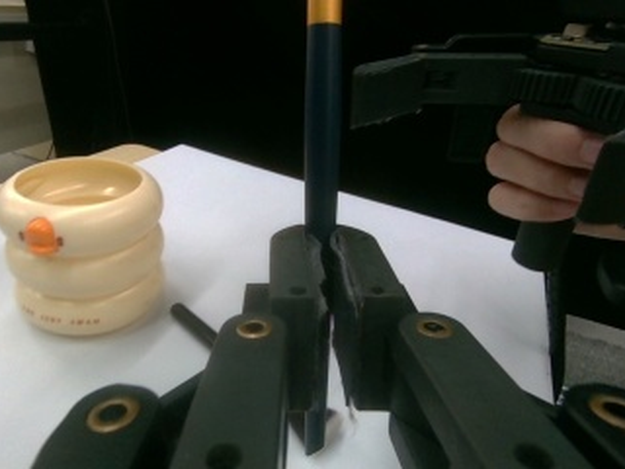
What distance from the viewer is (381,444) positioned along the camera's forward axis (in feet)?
0.823

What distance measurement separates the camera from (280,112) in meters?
1.100

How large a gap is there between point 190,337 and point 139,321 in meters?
0.041

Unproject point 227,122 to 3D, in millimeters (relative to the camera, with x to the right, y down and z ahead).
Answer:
(-244, -320, 1193)

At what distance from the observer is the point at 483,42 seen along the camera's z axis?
194mm

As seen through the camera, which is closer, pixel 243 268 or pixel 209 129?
pixel 243 268

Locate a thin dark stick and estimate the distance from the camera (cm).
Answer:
[319,127], 8.4 cm

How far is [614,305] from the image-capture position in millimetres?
364

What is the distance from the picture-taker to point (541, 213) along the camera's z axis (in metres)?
0.212

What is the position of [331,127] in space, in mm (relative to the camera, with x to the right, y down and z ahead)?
(3, -21, 84)

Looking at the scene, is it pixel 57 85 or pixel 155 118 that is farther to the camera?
pixel 155 118

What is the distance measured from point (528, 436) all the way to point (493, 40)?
190 millimetres

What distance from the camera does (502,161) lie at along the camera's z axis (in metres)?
0.209

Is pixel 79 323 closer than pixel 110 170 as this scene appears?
Yes

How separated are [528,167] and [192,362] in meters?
0.227

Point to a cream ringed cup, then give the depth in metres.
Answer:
(77, 243), 0.237 metres

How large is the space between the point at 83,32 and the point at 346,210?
112.4cm

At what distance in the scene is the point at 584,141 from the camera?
0.178 metres

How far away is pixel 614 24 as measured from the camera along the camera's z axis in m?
0.179
